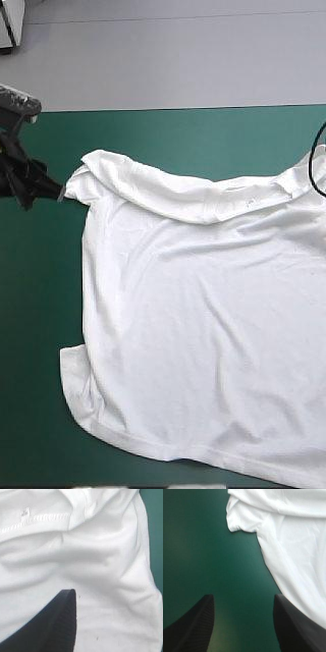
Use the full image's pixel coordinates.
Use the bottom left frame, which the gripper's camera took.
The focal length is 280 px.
1. The T-shirt @ (51,550) to the point at (160,583), how far, in inches?
The distance is about 5.3 inches.
2. Determine whether the point at (108,631) is located at a distance greater than 32 inches from the camera. (yes/no)
no
3. From where this photo was taken, how far away is the T-shirt @ (51,550), in inches?
Around 13.2 inches.
4. How far is it from the point at (115,543) over to the point at (48,582), in inches?
My estimate is 4.0 inches.
